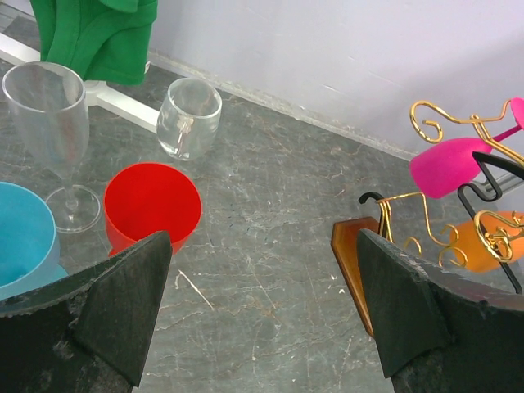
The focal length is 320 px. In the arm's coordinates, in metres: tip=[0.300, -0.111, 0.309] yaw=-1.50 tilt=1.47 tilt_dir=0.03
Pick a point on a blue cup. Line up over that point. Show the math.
Blue cup: pixel (29, 245)
Where the gripper would land: (162, 339)
Offset right in the picture ~ -0.146 m
Offset up in the picture ~ 0.061 m
Picture right, in the arm's axes = (cos(yaw), sin(yaw)) = (cos(-1.50), sin(-1.50)) = (0.071, -0.997)
Picture up, in the arm's axes = (-sin(yaw), cos(yaw)) = (0.997, 0.071)
Move = offset right * picture right + offset up * picture up = -0.146 * (0.071, -0.997) + 0.061 * (0.997, 0.071) = (0.050, 0.150) m
Target = tip + move = (0.300, -0.111) + (0.050, 0.150) = (0.350, 0.039) m
Distance to move = sqrt(0.050**2 + 0.150**2) = 0.158 m
Lined up before moving (within 0.02 m)? 0.158 >= 0.02, so no
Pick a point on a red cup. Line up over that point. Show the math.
Red cup: pixel (150, 196)
Where the gripper would land: (162, 339)
Offset right in the picture ~ -0.051 m
Offset up in the picture ~ 0.116 m
Picture right, in the arm's axes = (cos(yaw), sin(yaw)) = (cos(-1.50), sin(-1.50)) = (0.071, -0.997)
Picture up, in the arm's axes = (-sin(yaw), cos(yaw)) = (0.997, 0.071)
Move = offset right * picture right + offset up * picture up = -0.051 * (0.071, -0.997) + 0.116 * (0.997, 0.071) = (0.112, 0.059) m
Target = tip + move = (0.300, -0.111) + (0.112, 0.059) = (0.412, -0.052) m
Distance to move = sqrt(0.112**2 + 0.059**2) = 0.127 m
Lined up before moving (within 0.02 m)? 0.127 >= 0.02, so no
